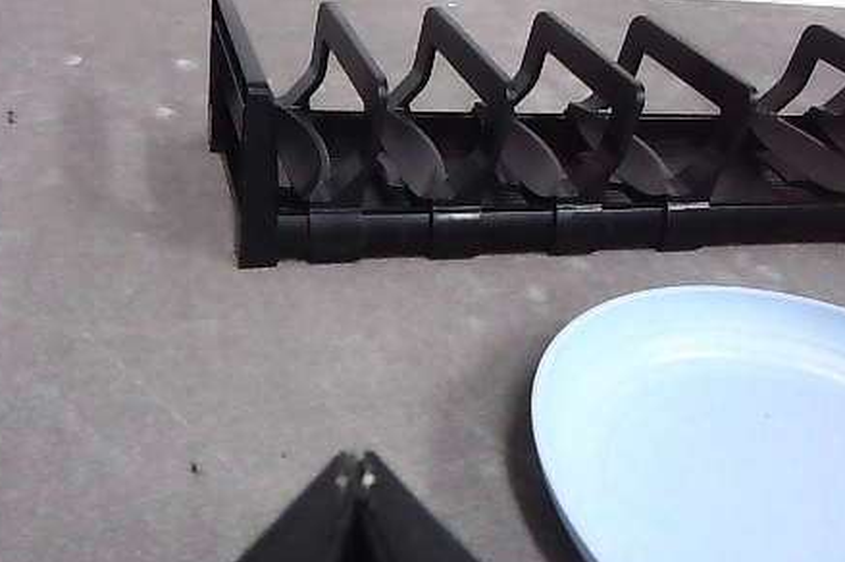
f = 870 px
Robot, how far are your fingertips from the blue plate seen at <774, 478>?
[A] 99.8 centimeters [B] 21.4 centimeters [C] 9.9 centimeters [D] 46.2 centimeters
[B]
